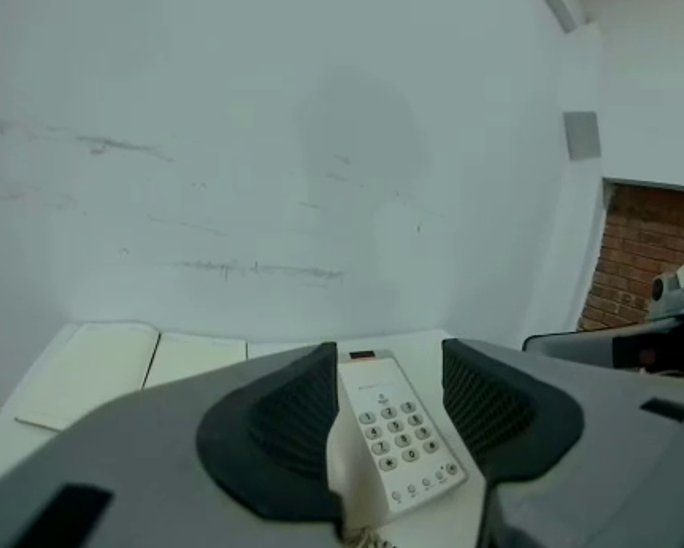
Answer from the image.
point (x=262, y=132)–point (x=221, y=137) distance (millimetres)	65
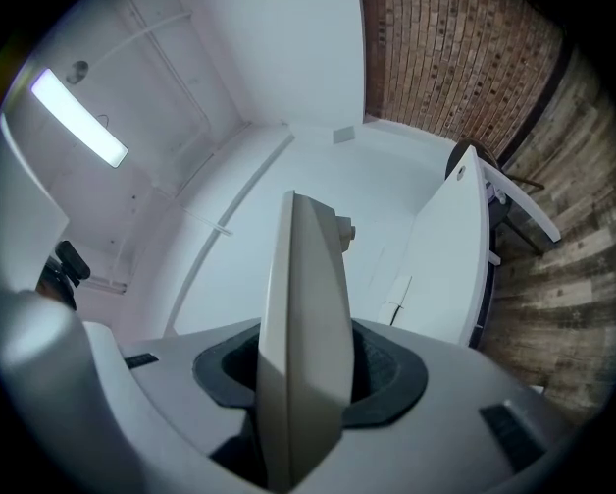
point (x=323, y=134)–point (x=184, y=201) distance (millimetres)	1712
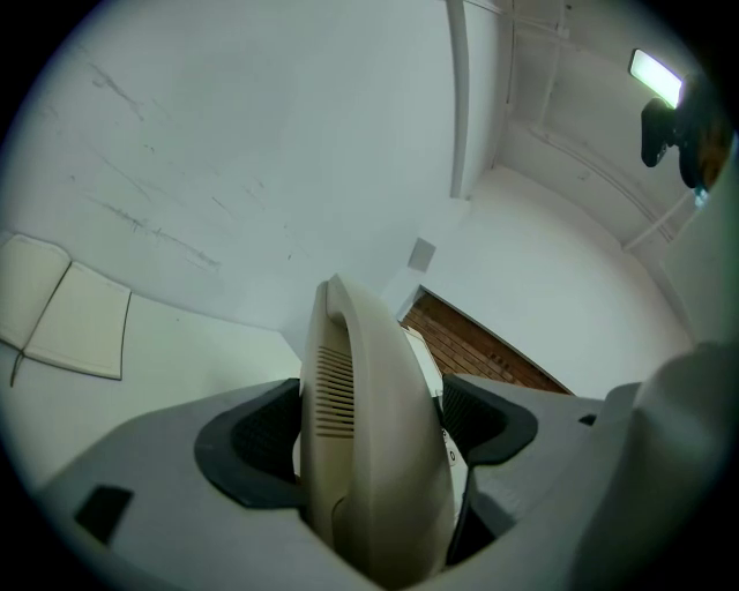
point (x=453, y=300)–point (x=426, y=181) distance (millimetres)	817
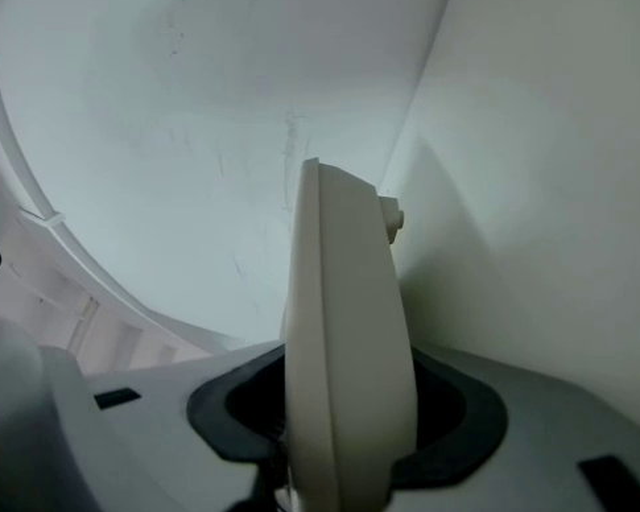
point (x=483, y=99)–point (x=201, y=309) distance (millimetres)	1282
